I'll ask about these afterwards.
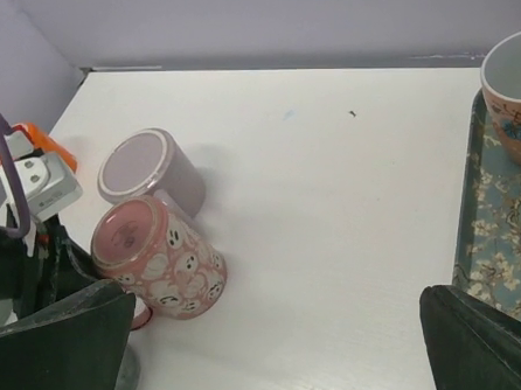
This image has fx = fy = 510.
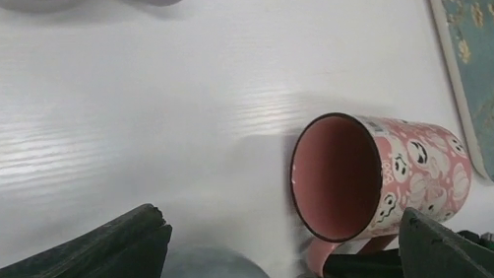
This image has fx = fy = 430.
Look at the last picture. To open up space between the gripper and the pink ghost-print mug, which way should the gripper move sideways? left
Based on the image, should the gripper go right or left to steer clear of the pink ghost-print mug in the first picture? right
